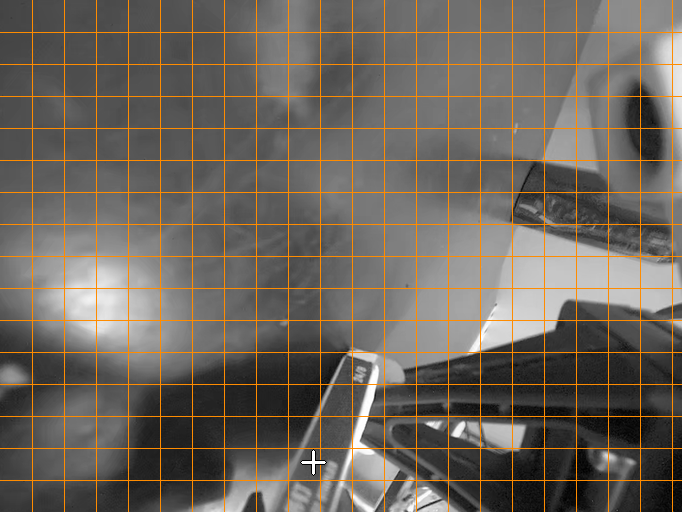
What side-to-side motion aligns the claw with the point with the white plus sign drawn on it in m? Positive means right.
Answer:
0.004
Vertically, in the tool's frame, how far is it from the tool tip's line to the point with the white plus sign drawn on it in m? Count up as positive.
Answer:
0.023
